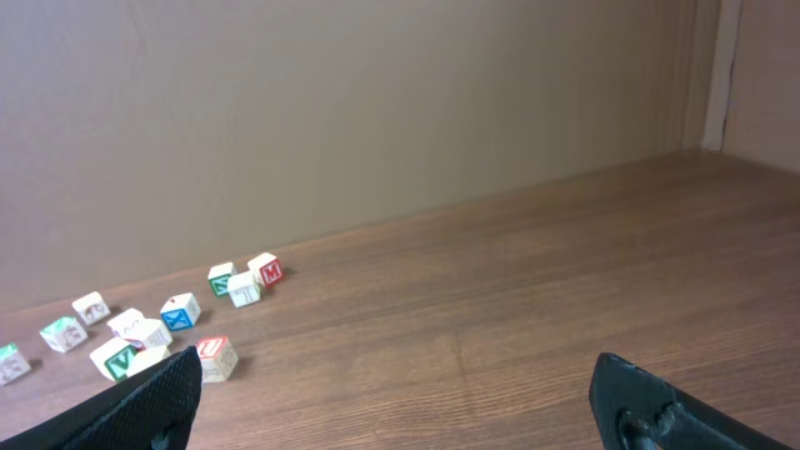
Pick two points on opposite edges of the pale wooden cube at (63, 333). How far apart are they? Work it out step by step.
Real size ≈ 3.9 cm
Edge pixels: (55, 321), (72, 347)
Apparent size = √((72 − 55)² + (347 − 321)²) = 31 px
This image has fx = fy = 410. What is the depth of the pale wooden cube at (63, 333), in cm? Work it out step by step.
Depth = focal length × real size / apparent size = 410 × 3.9 / 31 = 51.6 cm
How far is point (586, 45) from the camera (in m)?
0.559
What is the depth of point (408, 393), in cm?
33.0
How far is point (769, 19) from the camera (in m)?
0.503
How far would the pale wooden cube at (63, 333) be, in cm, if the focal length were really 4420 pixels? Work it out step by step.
Depth = focal length × real size / apparent size = 4420 × 3.9 / 31 = 556.1 cm
